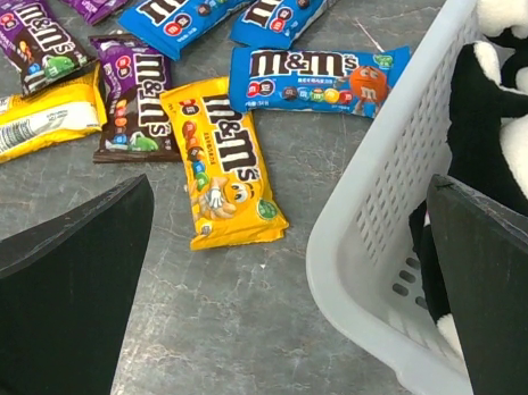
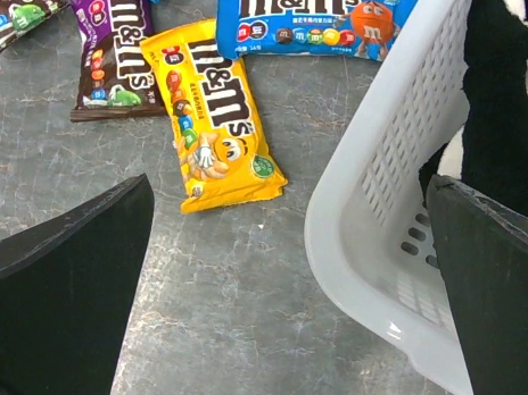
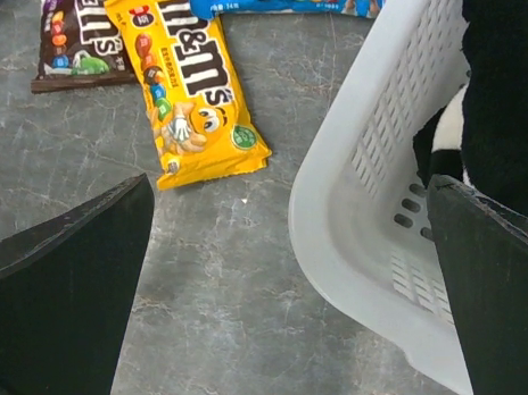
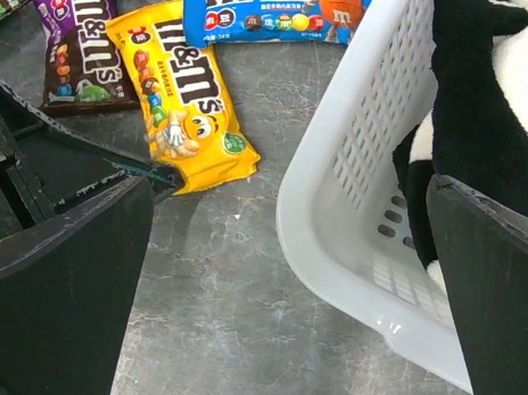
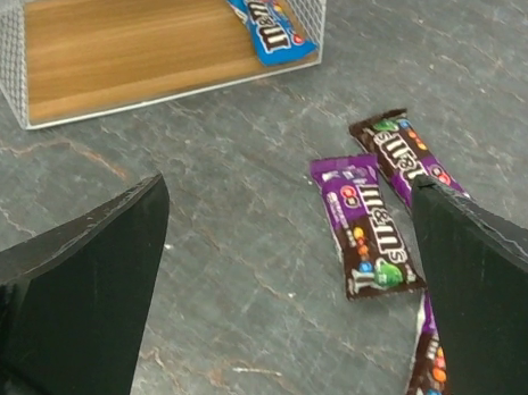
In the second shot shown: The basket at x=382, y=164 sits 9.0 cm from the gripper's fingertips.
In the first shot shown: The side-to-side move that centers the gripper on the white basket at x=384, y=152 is 4.6 cm right.
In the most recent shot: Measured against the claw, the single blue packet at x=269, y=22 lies left.
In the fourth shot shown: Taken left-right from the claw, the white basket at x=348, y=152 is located 2.7 cm right.
